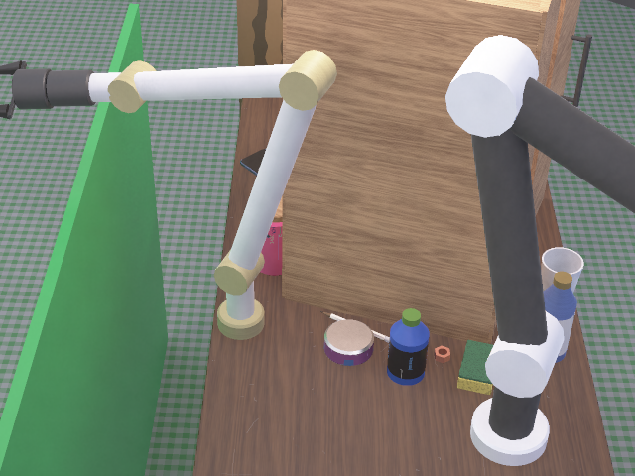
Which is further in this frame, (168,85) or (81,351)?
(81,351)

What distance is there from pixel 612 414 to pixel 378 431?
4.378 ft

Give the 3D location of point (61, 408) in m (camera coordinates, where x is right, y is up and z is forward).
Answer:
(-0.415, -0.275, 1.828)

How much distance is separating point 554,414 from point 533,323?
29.8 cm

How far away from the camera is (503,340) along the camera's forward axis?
5.401ft

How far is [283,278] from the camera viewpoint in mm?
2014

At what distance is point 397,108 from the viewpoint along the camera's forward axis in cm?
171.7

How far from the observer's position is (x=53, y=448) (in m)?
1.780

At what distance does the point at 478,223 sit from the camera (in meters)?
1.804

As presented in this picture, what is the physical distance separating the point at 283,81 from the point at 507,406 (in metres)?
0.594

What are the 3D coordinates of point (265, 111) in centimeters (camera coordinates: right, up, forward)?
(-11.6, 28.1, 251.4)

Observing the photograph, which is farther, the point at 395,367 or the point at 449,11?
the point at 395,367

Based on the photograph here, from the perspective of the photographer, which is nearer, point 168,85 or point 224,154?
point 168,85

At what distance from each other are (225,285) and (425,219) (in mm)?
350

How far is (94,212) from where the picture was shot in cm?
205.4

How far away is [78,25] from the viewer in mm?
4457

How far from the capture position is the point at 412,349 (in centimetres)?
183.2
